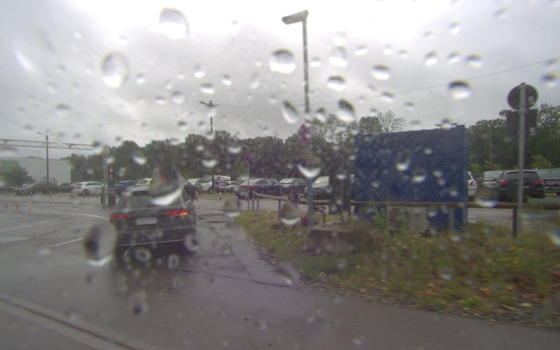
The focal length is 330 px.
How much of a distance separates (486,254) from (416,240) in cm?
121

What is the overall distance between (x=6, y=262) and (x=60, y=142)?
12.9 metres

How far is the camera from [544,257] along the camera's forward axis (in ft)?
15.6

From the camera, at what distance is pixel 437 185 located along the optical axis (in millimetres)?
7578

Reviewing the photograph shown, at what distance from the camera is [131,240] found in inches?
235

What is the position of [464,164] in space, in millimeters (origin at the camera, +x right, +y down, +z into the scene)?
(3948, -211, 7330)

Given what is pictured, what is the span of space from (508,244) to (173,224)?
5.71 m

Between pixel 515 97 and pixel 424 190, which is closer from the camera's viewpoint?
pixel 515 97

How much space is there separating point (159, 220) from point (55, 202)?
22.2 metres

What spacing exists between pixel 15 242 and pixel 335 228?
853cm

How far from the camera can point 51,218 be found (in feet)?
44.5

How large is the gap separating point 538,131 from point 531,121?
182 millimetres

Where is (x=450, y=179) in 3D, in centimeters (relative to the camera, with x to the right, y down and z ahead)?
(372, 10, 744)

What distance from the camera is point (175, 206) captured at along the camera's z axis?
6346 millimetres

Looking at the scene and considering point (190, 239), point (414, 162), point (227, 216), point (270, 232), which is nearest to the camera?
point (190, 239)

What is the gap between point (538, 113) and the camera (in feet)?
18.9

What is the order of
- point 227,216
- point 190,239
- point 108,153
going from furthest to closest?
point 108,153 → point 227,216 → point 190,239

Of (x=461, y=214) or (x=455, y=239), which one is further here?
(x=461, y=214)

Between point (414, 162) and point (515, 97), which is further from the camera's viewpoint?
point (414, 162)

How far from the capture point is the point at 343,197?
6745mm

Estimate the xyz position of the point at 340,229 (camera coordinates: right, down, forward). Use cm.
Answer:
(107, 93, 594)

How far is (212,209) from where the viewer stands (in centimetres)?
1629

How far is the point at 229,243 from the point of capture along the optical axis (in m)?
7.79
